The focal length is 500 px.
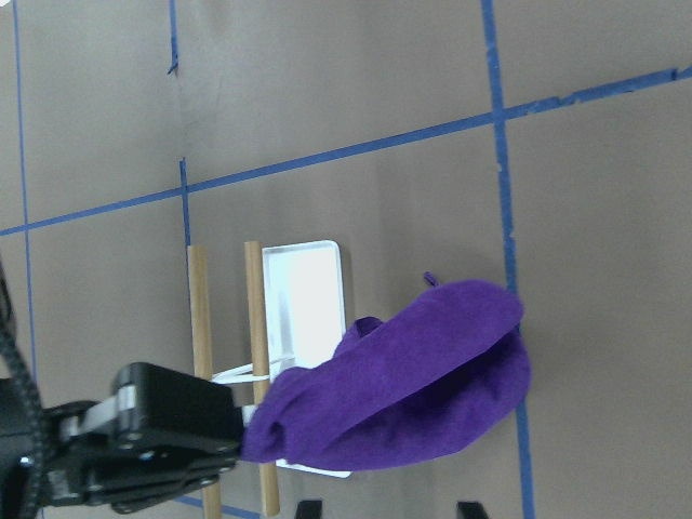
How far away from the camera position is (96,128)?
74.9cm

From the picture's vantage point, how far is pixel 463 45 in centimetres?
44.9

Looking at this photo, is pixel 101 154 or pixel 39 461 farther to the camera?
pixel 101 154

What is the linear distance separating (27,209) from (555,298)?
0.859 m

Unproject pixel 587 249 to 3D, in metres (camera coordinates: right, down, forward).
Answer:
(0.191, -0.007, 0.398)

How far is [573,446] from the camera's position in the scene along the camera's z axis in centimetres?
40.5

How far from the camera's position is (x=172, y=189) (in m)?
0.662

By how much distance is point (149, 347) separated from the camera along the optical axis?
2.265 ft

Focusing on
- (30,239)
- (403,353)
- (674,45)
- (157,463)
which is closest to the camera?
(157,463)

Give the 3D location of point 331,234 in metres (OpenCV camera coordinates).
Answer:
(-0.017, -0.025, 0.528)

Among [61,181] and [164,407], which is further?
[61,181]

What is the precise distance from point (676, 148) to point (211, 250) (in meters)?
0.492

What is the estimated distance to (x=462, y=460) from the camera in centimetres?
45.4

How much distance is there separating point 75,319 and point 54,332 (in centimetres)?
6.5

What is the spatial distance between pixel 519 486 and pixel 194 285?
1.089 feet

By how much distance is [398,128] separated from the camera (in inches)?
19.08

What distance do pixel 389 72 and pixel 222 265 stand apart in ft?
0.987

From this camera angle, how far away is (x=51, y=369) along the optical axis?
826mm

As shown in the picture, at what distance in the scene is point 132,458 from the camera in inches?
9.74

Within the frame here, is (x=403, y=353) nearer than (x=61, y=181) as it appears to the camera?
Yes

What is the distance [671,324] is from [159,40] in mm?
672

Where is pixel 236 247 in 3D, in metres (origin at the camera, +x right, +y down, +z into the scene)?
(-0.134, -0.013, 0.603)

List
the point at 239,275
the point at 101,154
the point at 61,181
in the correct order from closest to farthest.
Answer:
1. the point at 239,275
2. the point at 101,154
3. the point at 61,181
